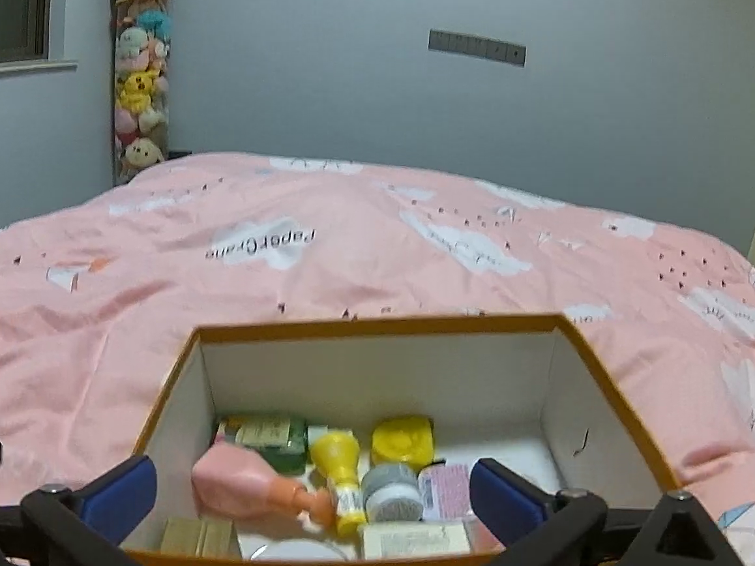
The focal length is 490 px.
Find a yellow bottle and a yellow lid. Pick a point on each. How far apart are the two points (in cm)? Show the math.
Yellow bottle: pixel (338, 463), depth ~ 35.7 cm
Yellow lid: pixel (400, 437), depth ~ 38.6 cm
Difference across the image ~ 5.3 cm
Depth difference = 38.6 - 35.7 = 2.9 cm
Total distance = sqrt(difference across the image**2 + depth difference**2) = sqrt(5.3**2 + 2.9**2) = 6.0 cm
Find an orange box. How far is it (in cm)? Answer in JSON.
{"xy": [609, 382], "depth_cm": 28.1}
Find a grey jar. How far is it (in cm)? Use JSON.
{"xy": [390, 493], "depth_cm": 31.5}
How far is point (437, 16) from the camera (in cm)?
169.1
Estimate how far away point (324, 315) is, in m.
0.576
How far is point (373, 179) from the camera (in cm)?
119.0
